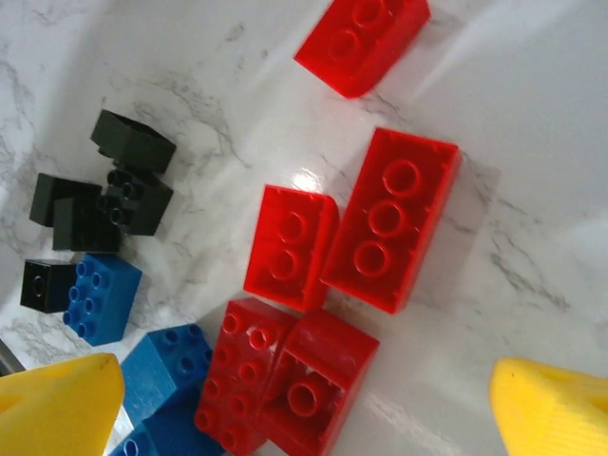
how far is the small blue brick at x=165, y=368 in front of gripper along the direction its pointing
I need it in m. Roughly 0.06 meters
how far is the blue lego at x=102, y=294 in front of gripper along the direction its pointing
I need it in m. Roughly 0.11 meters
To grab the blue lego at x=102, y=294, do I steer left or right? Left
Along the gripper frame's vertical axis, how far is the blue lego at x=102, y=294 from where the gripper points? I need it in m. Down 0.05 meters
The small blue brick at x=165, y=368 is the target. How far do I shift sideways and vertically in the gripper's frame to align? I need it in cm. Left 6 centimeters, then down 6 centimeters
